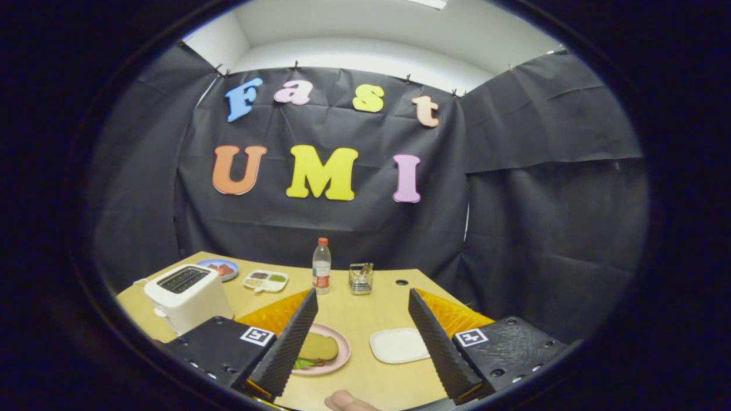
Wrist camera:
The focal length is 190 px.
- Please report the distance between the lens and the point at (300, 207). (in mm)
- The point at (300, 207) lies at roughly 920 millimetres from the camera.
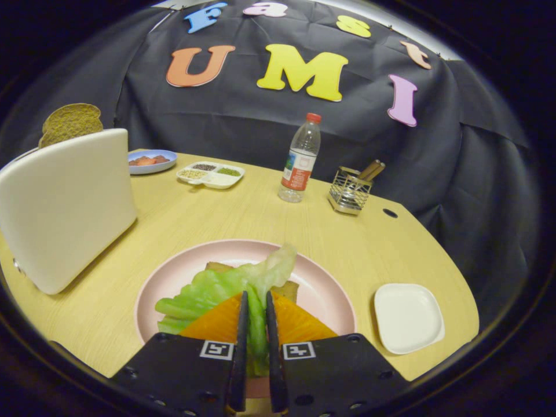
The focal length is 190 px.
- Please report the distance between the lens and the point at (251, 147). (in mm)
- The point at (251, 147) lies at roughly 715 millimetres from the camera.
